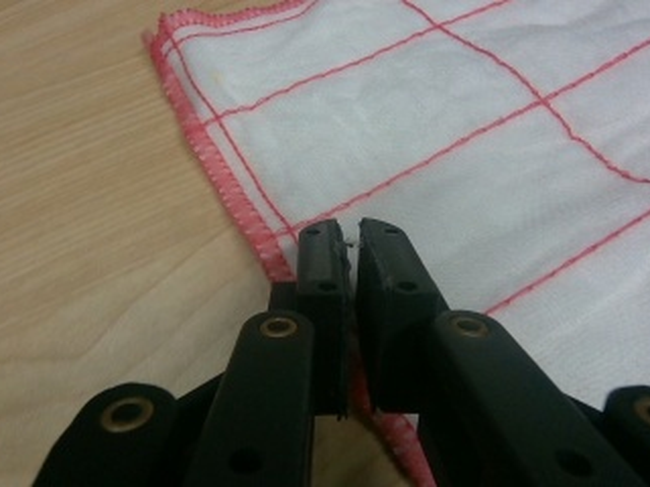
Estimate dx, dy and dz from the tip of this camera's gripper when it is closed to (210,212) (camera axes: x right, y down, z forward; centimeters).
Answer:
(-3.8, -1.6, 1.2)

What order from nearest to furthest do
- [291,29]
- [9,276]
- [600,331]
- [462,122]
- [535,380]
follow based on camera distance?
1. [535,380]
2. [600,331]
3. [9,276]
4. [462,122]
5. [291,29]

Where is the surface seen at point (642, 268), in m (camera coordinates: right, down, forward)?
(0.082, 0.007, 0.116)

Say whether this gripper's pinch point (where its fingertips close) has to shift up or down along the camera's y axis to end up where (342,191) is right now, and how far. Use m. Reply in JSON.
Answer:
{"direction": "up", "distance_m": 0.020}

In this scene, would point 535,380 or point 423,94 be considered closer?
point 535,380

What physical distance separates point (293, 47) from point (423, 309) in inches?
4.63

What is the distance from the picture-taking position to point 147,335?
0.355 ft

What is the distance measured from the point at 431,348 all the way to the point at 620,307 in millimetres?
58

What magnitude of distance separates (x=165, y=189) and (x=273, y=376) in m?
0.09

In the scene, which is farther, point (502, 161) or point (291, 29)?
point (291, 29)

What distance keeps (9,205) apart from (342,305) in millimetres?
112

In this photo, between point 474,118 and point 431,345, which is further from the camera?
point 474,118

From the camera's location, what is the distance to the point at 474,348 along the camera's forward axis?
0.07m

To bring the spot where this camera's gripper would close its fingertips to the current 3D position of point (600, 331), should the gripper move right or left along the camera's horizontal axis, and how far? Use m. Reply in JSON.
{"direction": "right", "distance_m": 0.053}

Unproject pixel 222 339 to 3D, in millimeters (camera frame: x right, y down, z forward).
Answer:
(-25, 24, 108)

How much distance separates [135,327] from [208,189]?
44 mm

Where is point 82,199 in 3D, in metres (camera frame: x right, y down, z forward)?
(-0.072, -0.013, 0.127)

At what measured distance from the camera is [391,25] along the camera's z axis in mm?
159

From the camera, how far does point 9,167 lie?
0.439 feet

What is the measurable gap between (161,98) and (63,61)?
0.148ft

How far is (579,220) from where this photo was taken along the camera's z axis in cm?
12.2

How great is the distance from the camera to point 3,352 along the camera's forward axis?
0.11m

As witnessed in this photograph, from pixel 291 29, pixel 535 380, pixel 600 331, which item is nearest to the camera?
pixel 535 380

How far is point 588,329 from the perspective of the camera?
0.314 feet

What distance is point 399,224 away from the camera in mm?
109

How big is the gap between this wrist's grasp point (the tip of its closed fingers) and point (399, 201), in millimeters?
22

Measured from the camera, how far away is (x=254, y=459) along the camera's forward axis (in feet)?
0.16
